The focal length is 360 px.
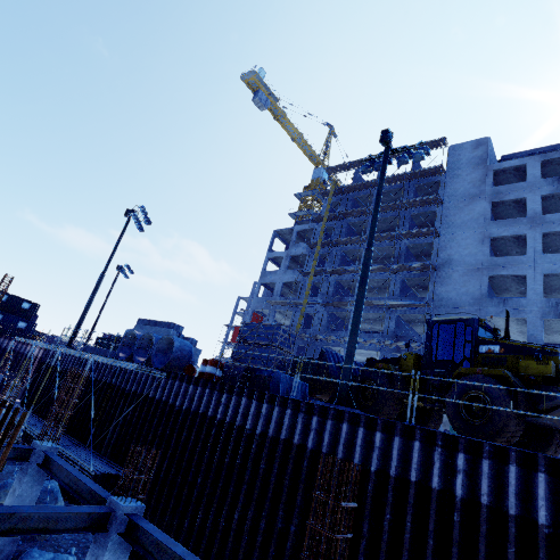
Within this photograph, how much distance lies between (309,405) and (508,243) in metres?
33.0

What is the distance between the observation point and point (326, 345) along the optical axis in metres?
40.2

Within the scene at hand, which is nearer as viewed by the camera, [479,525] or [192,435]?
[479,525]

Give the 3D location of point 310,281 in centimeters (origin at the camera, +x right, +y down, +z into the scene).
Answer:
(352, 17, 4234)

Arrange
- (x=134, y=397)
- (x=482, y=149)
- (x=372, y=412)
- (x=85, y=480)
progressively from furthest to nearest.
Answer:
1. (x=482, y=149)
2. (x=134, y=397)
3. (x=372, y=412)
4. (x=85, y=480)

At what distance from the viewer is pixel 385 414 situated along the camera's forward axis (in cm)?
1326

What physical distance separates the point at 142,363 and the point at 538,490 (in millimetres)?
16476

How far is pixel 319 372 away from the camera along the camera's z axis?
16.4m

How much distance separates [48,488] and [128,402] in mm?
4124

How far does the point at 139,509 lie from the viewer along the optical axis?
26.9 ft

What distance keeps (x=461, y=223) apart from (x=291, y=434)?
32837mm

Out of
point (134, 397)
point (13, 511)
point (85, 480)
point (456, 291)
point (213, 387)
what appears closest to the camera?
point (13, 511)

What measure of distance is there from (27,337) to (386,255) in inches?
1830

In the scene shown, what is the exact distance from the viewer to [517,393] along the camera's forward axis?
35.1 feet

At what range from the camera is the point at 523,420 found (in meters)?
10.1

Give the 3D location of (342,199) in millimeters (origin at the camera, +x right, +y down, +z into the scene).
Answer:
(8260, -10681, 48111)

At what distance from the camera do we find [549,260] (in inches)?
1209

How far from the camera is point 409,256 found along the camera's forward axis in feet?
135

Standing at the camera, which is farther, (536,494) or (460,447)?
(460,447)

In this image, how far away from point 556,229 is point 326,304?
73.4 ft

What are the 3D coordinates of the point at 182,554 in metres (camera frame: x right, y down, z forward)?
(-1.76, 4.99, 6.75)

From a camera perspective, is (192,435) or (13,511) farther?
(192,435)

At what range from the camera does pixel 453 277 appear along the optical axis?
34957 mm
